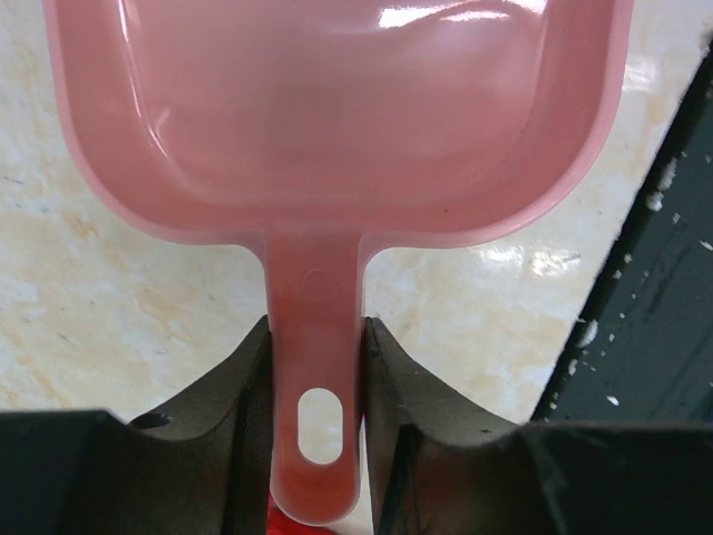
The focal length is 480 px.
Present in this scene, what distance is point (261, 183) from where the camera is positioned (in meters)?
0.152

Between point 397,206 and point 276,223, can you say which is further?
point 397,206

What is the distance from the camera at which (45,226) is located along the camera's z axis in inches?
7.75

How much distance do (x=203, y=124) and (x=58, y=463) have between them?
134 mm

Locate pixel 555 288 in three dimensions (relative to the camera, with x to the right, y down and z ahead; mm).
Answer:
(76, 8, 190)

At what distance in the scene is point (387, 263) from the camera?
0.191 m

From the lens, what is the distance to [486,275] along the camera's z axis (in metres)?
0.190

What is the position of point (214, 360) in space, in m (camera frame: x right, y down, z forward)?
(-0.069, 0.045, 0.230)

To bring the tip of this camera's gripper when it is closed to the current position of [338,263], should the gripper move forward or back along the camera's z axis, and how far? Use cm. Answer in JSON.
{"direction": "back", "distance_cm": 2.5}

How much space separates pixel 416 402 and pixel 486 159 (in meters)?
0.087

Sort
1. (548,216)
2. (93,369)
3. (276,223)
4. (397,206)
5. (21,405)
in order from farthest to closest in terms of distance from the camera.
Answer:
1. (21,405)
2. (93,369)
3. (548,216)
4. (397,206)
5. (276,223)

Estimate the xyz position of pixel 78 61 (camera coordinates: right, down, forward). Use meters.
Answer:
(-0.075, -0.055, 0.123)

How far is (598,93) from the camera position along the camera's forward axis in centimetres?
11.8

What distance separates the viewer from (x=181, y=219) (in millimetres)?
133

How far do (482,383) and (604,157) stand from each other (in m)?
0.108

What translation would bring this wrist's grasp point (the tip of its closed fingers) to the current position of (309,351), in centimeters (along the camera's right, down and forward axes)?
(-0.2, 0.3, -2.1)

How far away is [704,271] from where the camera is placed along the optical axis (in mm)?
178

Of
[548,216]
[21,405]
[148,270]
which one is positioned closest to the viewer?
[548,216]

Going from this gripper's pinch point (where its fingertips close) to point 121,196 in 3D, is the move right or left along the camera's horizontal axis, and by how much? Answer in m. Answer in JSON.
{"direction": "left", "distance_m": 0.054}

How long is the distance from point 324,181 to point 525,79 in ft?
0.215

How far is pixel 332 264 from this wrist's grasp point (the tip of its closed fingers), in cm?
3.2

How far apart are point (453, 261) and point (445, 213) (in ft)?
0.173

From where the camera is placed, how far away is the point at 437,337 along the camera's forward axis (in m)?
0.209

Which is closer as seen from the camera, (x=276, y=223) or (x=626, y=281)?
(x=276, y=223)

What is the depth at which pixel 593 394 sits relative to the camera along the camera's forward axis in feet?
0.705

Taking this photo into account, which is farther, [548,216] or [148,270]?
[148,270]

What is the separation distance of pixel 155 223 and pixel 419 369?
0.079m
